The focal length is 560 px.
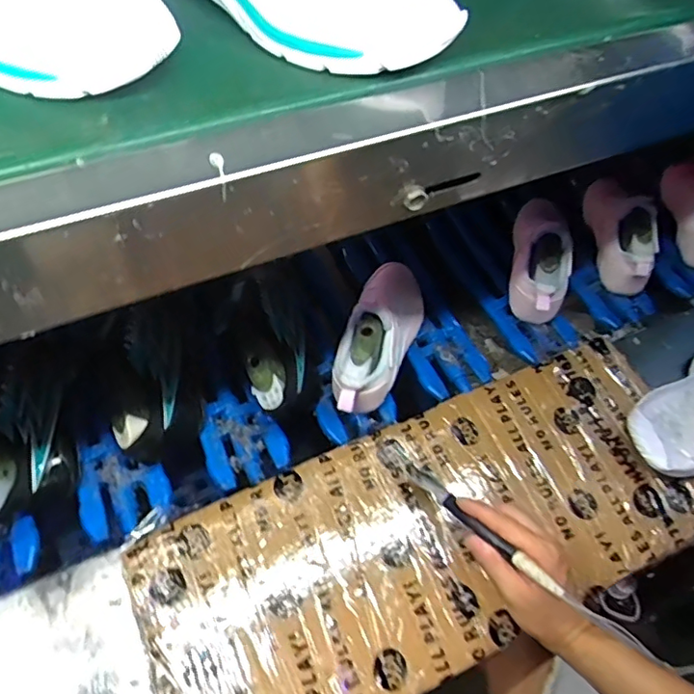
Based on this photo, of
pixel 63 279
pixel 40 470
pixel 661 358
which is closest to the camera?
pixel 63 279

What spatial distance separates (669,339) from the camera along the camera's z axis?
74.7 cm

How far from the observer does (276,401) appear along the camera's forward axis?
0.615 m

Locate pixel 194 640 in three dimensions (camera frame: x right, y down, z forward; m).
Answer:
(-0.140, 0.268, 0.513)

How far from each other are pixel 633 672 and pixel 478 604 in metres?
0.138

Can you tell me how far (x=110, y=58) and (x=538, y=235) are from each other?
22.33 inches

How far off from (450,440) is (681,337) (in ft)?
1.213

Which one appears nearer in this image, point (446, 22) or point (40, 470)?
point (446, 22)

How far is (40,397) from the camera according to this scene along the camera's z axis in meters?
0.617

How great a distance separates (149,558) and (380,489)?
23.8cm

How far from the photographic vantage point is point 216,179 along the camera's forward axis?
0.301 meters

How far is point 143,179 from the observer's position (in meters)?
0.295

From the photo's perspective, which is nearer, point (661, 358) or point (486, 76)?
point (486, 76)

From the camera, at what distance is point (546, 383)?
673 millimetres

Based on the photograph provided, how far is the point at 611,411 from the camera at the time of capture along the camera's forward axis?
668 millimetres

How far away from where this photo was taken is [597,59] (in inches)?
14.92

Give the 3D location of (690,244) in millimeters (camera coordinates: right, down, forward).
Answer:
(508, -152, 831)

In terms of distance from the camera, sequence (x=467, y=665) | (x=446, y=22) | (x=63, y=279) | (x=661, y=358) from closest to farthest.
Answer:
(x=63, y=279) → (x=446, y=22) → (x=467, y=665) → (x=661, y=358)

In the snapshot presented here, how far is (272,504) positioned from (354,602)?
124 mm

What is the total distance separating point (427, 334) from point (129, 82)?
501 millimetres

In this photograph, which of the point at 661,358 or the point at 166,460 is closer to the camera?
the point at 661,358

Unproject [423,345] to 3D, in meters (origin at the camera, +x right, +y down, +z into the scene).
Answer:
(0.101, -0.002, 0.737)

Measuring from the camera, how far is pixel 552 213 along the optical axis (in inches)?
34.16
